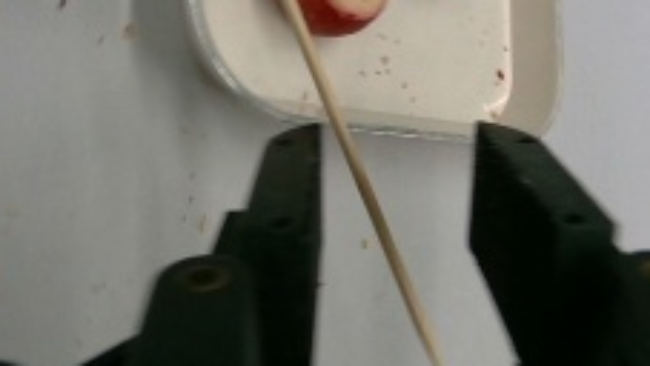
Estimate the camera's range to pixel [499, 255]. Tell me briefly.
Approximately 9.3 cm.
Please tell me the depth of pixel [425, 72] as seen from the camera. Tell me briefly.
Close to 20.0 cm.
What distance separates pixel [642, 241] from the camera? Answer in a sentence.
Its depth is about 30.7 cm.
